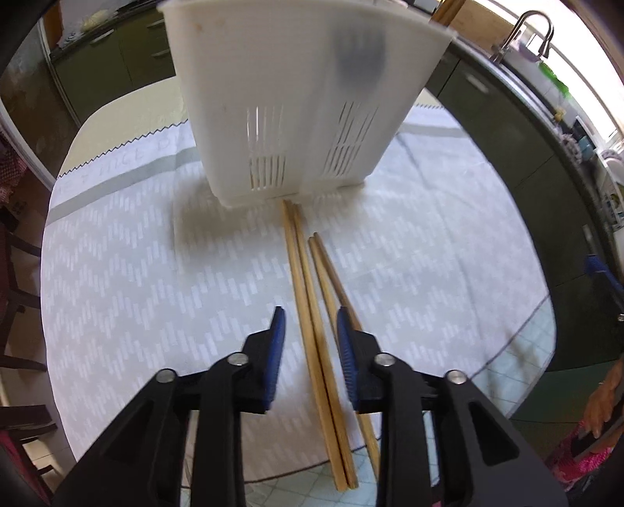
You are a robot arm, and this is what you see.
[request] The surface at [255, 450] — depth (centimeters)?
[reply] Depth: 12.6 cm.
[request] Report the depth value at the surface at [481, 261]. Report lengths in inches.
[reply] That's 8.2 in.
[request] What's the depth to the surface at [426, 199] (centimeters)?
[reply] 22.2 cm, roughly.
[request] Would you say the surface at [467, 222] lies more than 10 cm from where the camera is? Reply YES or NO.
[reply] YES
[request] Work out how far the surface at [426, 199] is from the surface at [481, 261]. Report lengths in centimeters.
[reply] Around 9.1 cm.
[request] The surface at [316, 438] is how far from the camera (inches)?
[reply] I'd say 5.3 in.
